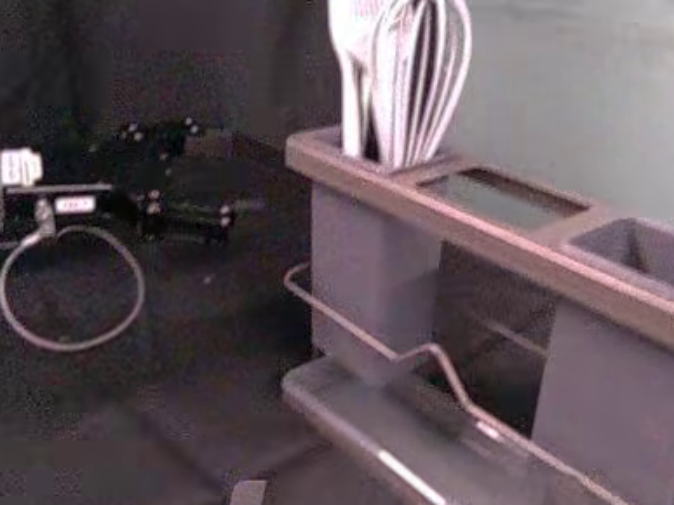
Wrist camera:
Need the farther of the surface at <633, 498> and the surface at <16, 143> from the camera.
Answer: Probably the surface at <16, 143>.
What's the camera's distance to the surface at <441, 154>? [millimetres]
Answer: About 333 millimetres.
Need depth of the surface at <201, 500> from the camera. [millimetres]
Answer: Depth: 350 millimetres.
Assess if the surface at <33, 417> is at a larger distance from the camera than the surface at <7, 103>.
Answer: No.
Camera-to-surface at <25, 100> range? [millimetres]
Answer: I'd estimate 791 millimetres.
I want to know how far the surface at <441, 154> is from the surface at <201, 500>. [millimetres]
Answer: approx 212 millimetres
